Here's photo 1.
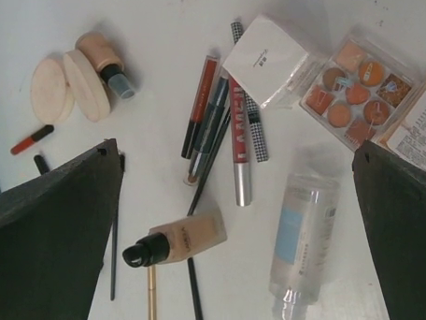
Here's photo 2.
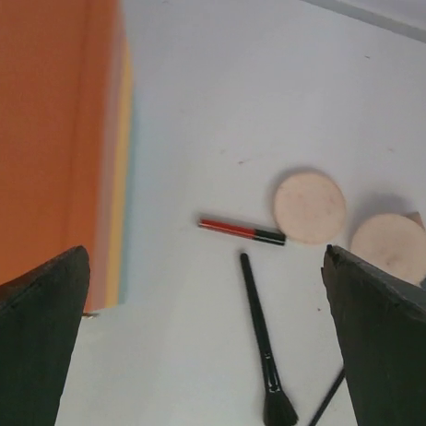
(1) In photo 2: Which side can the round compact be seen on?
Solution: right
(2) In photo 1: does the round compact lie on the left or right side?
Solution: left
